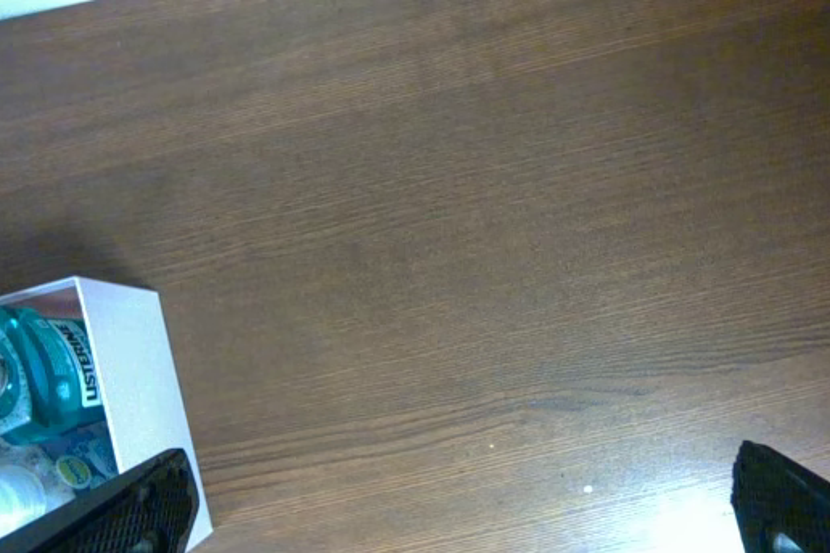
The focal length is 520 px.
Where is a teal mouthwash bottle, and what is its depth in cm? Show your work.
Location: (16, 376)
Edges: (20, 309), (20, 444)
Size in the image = 444 - 309 = 135 px
Real size ≈ 7.4 cm
Distance from the camera = focal length * real size / size in the image = 520 * 7.4 / 135 = 28.5 cm
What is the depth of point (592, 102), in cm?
43.1
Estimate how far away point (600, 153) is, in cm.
42.5
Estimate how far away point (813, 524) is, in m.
0.072
